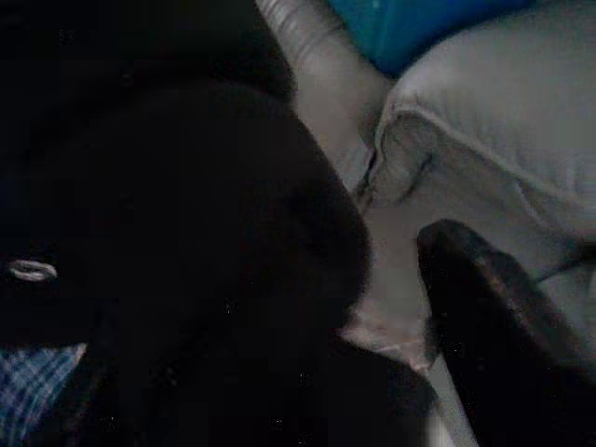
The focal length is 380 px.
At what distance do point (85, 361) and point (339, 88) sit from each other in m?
0.388

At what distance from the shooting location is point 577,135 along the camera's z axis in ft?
0.752

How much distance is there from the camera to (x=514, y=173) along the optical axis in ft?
0.842

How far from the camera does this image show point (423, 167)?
35.1cm

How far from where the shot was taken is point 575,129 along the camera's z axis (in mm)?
231

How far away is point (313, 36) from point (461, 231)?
1.367 ft

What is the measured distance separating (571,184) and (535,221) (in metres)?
0.043

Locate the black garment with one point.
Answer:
(140, 186)

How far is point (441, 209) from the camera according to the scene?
359 mm

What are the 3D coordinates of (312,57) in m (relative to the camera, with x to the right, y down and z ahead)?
(0.017, -0.192, 0.443)

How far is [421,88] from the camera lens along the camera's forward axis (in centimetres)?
29.9

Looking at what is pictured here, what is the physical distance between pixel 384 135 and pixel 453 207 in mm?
93

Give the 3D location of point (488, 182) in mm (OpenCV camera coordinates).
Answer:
(144, -29, 286)

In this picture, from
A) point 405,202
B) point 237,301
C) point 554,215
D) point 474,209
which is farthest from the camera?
point 405,202

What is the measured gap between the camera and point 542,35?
263 millimetres

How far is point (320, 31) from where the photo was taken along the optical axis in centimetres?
43.3

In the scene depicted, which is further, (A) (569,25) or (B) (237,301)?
(A) (569,25)

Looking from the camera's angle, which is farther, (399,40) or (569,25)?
(399,40)
